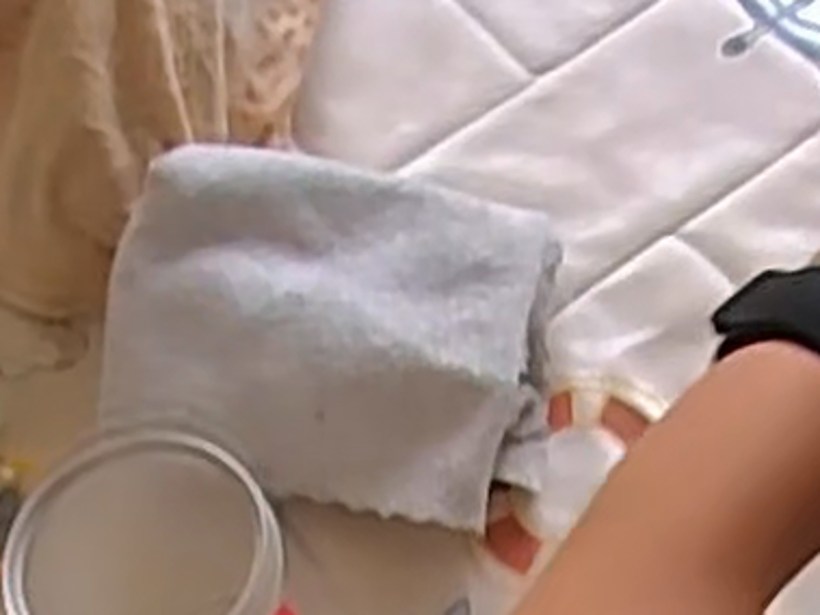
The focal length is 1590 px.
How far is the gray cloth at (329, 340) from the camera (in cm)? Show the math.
Opposite edges: (110, 283), (545, 380)
Actual span: about 17.3 cm
Span in the image = sqrt((545 - 110)^2 + (380 - 283)^2) = 446 px
Depth = focal length * actual span / span in the image = 1590 * 17.3 / 446 = 61.7 cm
